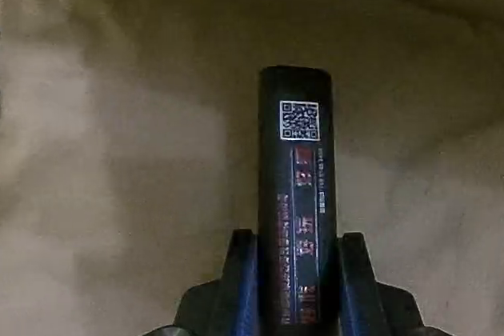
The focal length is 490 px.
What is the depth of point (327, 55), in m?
0.150
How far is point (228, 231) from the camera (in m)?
0.146
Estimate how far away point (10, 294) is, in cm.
15.7
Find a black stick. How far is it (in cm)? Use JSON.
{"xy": [297, 218], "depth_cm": 11.4}
